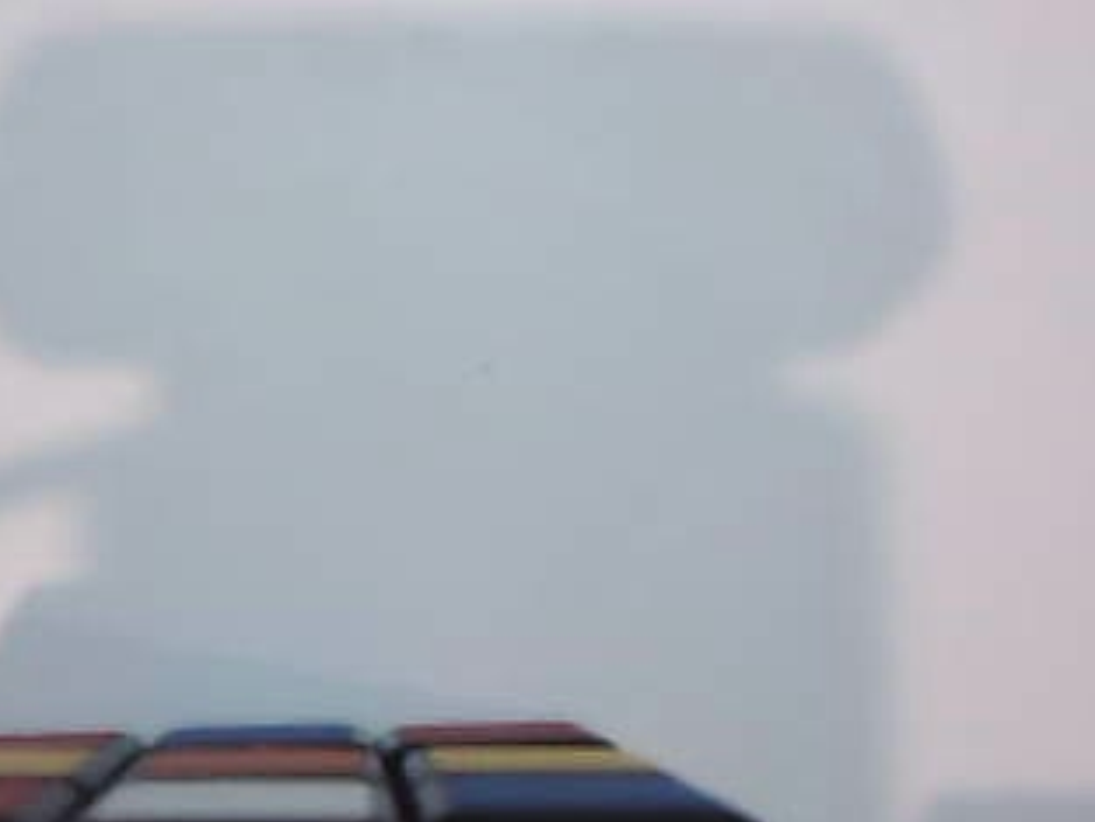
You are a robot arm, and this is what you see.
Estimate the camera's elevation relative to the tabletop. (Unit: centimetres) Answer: approximately 14.0 cm
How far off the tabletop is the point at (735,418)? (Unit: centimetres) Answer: approximately 0.0 cm
